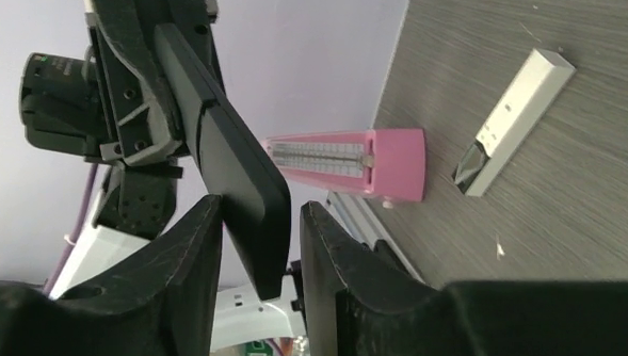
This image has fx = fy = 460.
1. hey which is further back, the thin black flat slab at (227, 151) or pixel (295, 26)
pixel (295, 26)
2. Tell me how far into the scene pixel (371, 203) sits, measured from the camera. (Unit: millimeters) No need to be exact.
716
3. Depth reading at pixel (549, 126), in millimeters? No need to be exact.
414
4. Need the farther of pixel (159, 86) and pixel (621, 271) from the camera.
pixel (621, 271)
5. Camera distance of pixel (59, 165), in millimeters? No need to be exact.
705
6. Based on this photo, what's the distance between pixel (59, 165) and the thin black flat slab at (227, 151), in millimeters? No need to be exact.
682
